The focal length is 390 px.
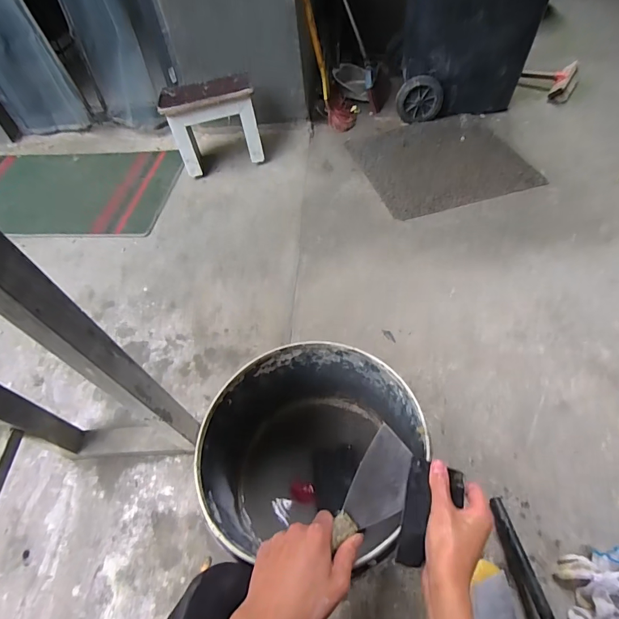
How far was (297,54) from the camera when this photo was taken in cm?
139.3

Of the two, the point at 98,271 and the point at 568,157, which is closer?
the point at 98,271

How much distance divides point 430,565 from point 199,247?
41.74 inches

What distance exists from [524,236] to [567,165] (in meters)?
0.421

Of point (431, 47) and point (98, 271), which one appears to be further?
point (431, 47)

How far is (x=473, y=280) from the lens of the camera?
3.567 feet

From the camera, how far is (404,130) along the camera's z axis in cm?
151.8

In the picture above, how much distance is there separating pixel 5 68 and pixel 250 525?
1847mm

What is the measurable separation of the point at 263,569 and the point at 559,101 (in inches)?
77.47

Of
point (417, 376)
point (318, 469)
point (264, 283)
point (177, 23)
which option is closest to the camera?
point (318, 469)

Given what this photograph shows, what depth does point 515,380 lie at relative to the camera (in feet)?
2.987

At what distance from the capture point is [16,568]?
2.581 ft

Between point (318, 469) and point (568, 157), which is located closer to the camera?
point (318, 469)

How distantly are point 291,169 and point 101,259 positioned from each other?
2.314ft

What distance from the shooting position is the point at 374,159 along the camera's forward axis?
142.1 cm

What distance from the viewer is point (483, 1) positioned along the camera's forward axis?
4.216 ft

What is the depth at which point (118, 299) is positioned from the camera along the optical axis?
3.791ft

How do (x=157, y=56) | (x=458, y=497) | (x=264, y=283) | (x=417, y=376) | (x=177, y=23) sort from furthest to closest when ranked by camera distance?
(x=157, y=56), (x=177, y=23), (x=264, y=283), (x=417, y=376), (x=458, y=497)

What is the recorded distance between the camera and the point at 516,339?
974 millimetres

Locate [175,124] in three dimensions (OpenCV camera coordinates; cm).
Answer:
(-44.5, -61.2, 130.6)

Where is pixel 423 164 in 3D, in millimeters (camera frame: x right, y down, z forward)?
(395, -503, 1366)

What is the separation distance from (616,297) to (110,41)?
1.841 meters

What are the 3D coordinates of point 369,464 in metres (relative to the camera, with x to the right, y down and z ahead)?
(0.071, 0.185, 0.469)
